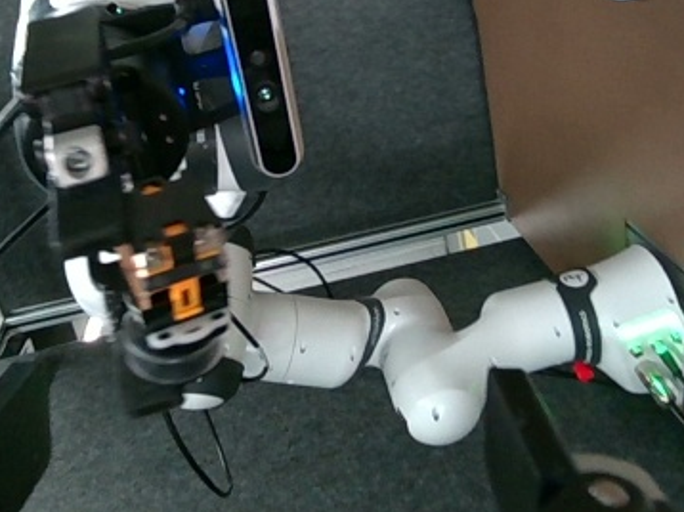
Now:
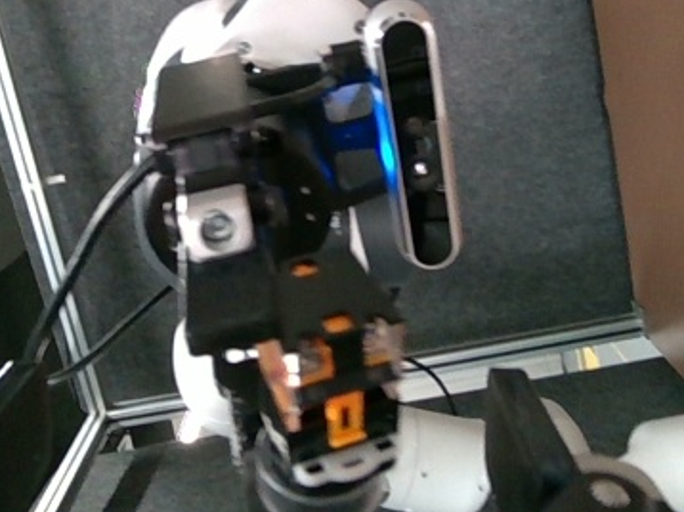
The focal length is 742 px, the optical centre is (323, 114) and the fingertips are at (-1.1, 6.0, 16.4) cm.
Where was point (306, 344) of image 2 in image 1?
[151, 246]
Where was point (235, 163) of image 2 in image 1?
[92, 108]
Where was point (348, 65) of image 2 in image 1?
[198, 8]
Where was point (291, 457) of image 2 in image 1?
[147, 330]
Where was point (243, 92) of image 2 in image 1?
[98, 46]
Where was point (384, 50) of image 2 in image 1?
out of view
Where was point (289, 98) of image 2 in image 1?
[145, 41]
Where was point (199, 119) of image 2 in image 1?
[59, 74]
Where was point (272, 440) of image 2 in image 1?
[134, 320]
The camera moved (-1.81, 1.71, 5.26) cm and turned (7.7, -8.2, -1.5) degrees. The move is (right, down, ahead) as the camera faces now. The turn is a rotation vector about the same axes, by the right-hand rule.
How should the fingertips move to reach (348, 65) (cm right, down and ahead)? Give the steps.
In image 1: (198, 8)
Lens distortion: small
Without the rotation = (198, 8) rotated by (-7.7, 8.2, 1.5) degrees = (308, 108)
Disparity in y = 108 - 65 = 43 px
Pixels from centre = 108 - 114 = -6 px
Depth = (focal length * move down - pixels from centre * move ahead) / disparity = (742 * 1.71 - (-6) * 5.26) / 43 = (1268.82 - (-31.56)) / 43 = 1300.38 / 43 = 30.2 cm
Right of the camera = (x - centre x) * depth / focal length = (348 - 323) * 30.2 / 742 = 1.0 cm
Down from the camera = (y - centre y) * depth / focal length = (65 - 114) * 30.2 / 742 = -2.0 cm
From the fingertips = (right, down, depth) - fingertips = (1.0, -2.0, 30.2) - (-1.1, 6.0, 16.4) = (2.1, -8.0, 13.8) cm
Is that point where the fingertips would close? no
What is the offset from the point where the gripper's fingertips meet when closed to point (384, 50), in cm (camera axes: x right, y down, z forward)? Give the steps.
In image 1: out of view, so can't triangulate
Estimated depth ≈ 29.3 cm
Right of the camera = (x - centre x) * depth / focal length = (384 - 323) * 29.3 / 742 = 2.4 cm
Down from the camera = (y - centre y) * depth / focal length = (50 - 114) * 29.3 / 742 = -2.5 cm
From the fingertips = (right, down, depth) - fingertips = (2.4, -2.5, 29.3) - (-1.1, 6.0, 16.4) = (3.5, -8.5, 12.9) cm
Is that point where the fingertips would close? no
